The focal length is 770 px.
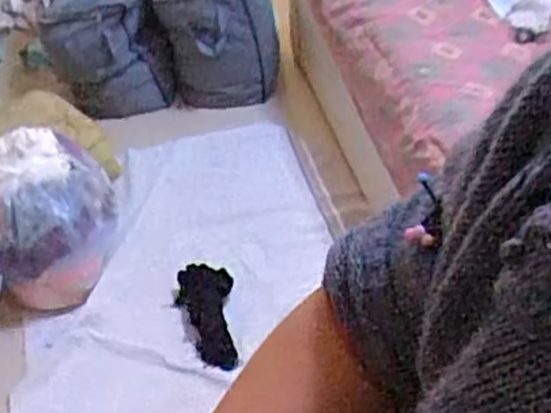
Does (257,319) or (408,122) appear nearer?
(408,122)

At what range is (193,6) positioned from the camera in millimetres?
2218

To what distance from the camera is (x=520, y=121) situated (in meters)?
0.269

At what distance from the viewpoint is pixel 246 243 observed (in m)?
1.915

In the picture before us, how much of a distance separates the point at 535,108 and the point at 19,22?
2.745m

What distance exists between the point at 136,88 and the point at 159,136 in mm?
182

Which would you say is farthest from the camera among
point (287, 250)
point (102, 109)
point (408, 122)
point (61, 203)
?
point (102, 109)

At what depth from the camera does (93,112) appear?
2378mm

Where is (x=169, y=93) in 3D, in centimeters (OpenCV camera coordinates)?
(-33.2, -35.5, 238.5)

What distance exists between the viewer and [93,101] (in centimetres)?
233.9

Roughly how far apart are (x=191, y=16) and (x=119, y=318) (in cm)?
95.6

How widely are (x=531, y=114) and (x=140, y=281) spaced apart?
1574 millimetres

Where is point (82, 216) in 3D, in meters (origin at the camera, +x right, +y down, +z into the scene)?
(-0.440, 0.023, 1.733)

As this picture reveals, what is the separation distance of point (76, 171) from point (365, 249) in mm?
1488

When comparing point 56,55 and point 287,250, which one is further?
point 56,55

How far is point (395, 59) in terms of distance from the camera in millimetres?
1708

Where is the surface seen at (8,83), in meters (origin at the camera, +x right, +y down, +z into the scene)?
(-0.770, -0.355, 2.195)

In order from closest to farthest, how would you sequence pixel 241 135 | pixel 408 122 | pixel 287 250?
pixel 408 122 < pixel 287 250 < pixel 241 135

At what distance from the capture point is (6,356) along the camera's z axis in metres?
1.651

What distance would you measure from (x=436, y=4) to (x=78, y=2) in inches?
39.10

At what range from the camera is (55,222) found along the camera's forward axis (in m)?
1.692

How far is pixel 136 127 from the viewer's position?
2.309 metres

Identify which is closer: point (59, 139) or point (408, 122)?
point (408, 122)
